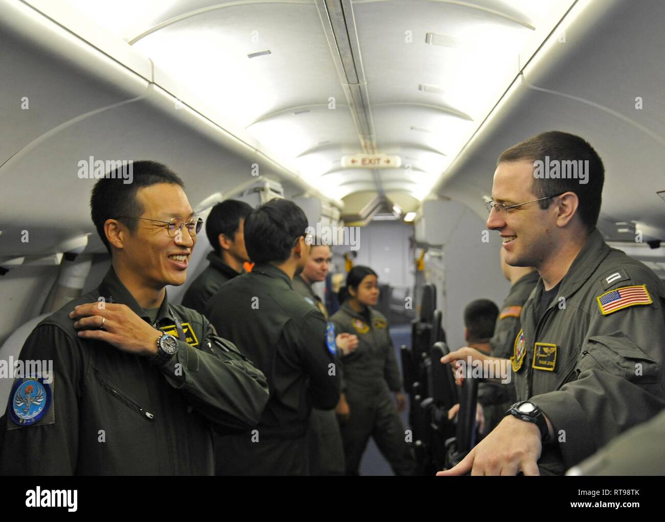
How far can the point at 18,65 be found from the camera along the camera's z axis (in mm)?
1663

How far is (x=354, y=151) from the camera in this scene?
193 inches

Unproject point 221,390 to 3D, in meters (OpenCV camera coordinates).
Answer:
(-0.31, 0.37, 1.63)

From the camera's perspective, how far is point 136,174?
1.67 m

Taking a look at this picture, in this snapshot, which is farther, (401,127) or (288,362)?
(401,127)

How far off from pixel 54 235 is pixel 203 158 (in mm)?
935

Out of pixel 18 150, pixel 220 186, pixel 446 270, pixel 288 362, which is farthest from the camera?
pixel 446 270

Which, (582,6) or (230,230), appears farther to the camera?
(230,230)

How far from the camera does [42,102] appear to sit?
192 centimetres

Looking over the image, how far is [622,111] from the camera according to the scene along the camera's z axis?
7.06ft

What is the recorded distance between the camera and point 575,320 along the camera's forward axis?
5.05ft

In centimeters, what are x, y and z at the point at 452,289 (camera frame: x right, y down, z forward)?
(136, 32, 650)

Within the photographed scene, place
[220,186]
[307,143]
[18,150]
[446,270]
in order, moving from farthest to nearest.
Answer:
[446,270] → [307,143] → [220,186] → [18,150]

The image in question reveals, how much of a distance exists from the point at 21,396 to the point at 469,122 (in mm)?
3103

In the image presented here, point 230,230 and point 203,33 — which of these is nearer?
point 203,33

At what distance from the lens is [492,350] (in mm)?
3154

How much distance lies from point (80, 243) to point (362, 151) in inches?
101

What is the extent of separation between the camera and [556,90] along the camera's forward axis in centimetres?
225

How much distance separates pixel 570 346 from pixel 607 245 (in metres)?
0.32

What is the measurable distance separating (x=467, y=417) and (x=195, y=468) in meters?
1.02

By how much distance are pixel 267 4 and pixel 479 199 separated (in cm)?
327

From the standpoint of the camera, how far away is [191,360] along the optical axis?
1552 millimetres

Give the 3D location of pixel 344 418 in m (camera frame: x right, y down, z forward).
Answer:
(0.09, 1.13, 4.12)
